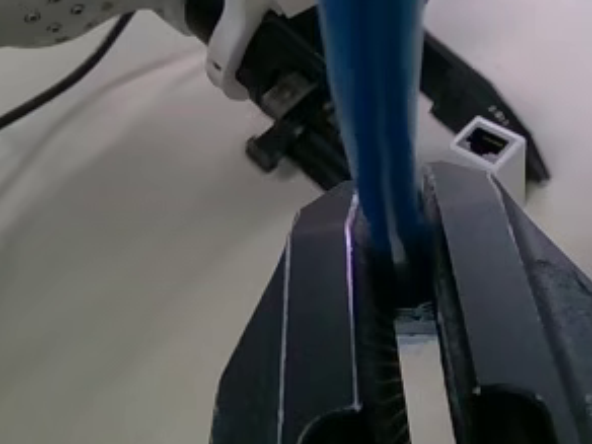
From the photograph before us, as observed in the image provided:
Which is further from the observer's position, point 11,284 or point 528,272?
point 11,284

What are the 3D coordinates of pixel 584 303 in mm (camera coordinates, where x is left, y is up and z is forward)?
(-25, -7, 69)

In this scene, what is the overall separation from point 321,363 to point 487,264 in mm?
18

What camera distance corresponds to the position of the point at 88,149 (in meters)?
0.367

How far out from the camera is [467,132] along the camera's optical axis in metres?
0.272

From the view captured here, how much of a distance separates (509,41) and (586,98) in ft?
0.156

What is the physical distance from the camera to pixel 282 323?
74 mm

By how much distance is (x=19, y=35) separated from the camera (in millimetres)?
296

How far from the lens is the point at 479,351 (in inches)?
2.55

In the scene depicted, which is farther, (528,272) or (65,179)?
(65,179)

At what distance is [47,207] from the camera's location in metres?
0.350

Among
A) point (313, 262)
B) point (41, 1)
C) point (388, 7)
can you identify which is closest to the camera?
point (388, 7)

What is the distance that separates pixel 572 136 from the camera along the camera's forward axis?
0.303 meters

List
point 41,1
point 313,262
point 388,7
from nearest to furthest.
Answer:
point 388,7 → point 313,262 → point 41,1

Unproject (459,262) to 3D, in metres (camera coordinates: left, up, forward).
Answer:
(-0.015, -0.004, 0.073)

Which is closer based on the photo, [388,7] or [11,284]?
[388,7]

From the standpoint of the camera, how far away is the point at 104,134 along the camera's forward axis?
371mm

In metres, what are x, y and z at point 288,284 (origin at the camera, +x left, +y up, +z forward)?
(0.001, -0.006, 0.078)

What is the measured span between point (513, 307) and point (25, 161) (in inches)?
13.08

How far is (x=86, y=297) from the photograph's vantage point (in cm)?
31.6

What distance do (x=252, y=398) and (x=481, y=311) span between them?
0.021 meters

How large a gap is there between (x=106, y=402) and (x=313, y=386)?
23.3 centimetres

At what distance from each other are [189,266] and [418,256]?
240 millimetres
